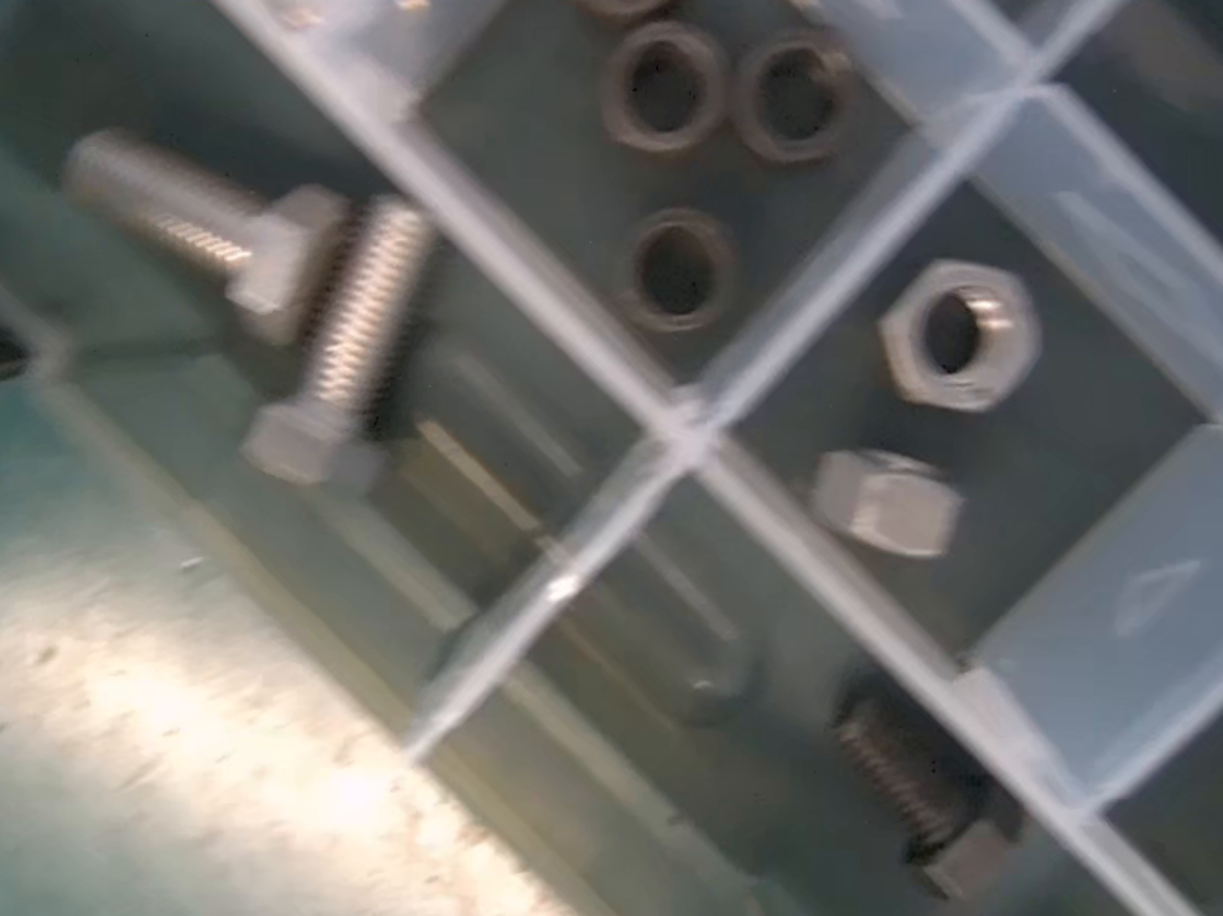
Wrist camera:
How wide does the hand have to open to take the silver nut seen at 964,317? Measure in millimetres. 26
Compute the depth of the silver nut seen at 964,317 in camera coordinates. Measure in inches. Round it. 7
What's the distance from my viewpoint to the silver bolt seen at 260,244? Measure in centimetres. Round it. 17
